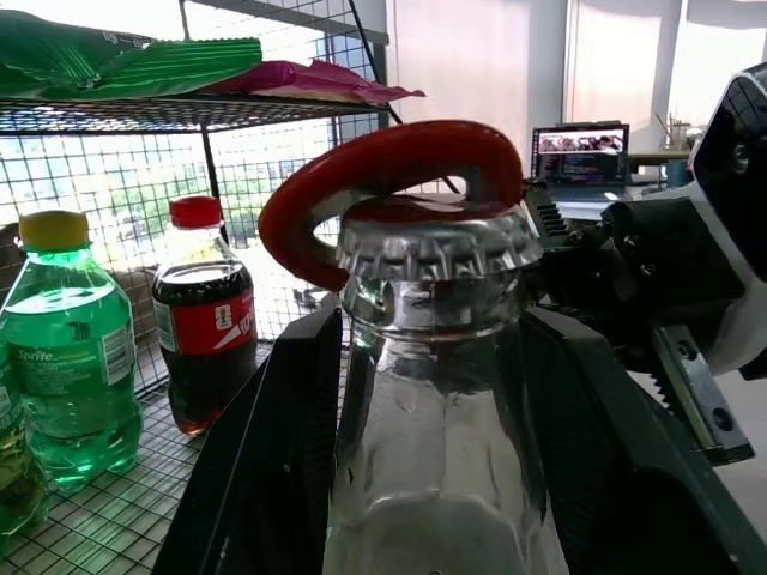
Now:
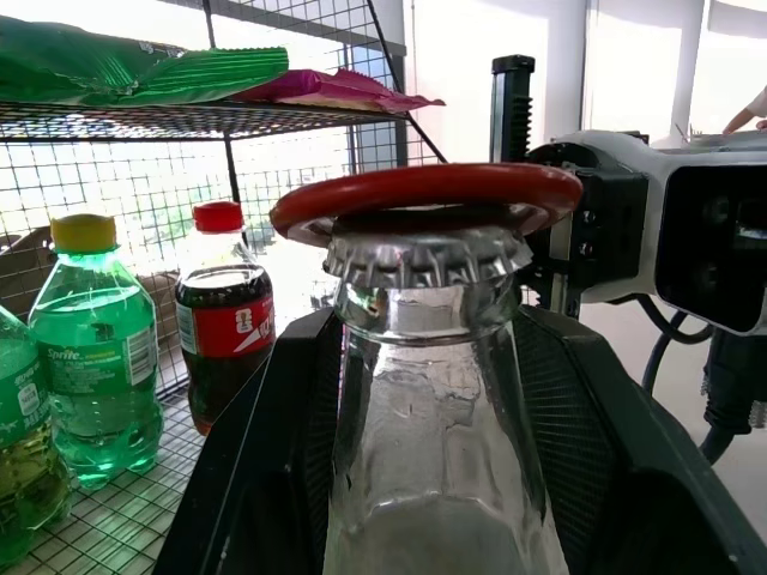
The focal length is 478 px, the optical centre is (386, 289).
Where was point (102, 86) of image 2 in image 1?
[61, 79]
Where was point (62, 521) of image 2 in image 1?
[39, 525]
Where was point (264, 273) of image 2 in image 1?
[243, 268]
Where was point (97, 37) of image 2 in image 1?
[56, 27]
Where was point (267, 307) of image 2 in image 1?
[248, 303]
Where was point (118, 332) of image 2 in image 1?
[93, 331]
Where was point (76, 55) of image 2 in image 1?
[32, 46]
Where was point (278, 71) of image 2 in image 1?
[251, 62]
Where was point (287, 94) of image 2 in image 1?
[261, 85]
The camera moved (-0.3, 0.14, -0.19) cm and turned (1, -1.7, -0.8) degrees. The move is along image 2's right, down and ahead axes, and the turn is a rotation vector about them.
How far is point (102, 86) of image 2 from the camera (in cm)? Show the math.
Match in image 1: (61, 79)
Lens distortion: small
Without the rotation = (61, 79) rotated by (-1, 1.7, 0.8) degrees = (86, 89)
Shift in x = 86 - 102 = -16 px
Pixels from centre = 86 - 386 = -300 px
Depth = (focal length * move right - pixels from centre * move ahead) / shift = (478 * (-0.3) - (-300) * (-0.19)) / (-16) = (-143.4 - 57) / (-16) = -200.4 / (-16) = 12.5 cm
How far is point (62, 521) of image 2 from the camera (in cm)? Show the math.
Match in image 1: (39, 525)
Lens distortion: small
Without the rotation = (39, 525) rotated by (-1, 1.7, 0.8) degrees = (54, 526)
Shift in x = 54 - 62 = -8 px, too small to triangulate
Depth by eye: about 25.8 cm
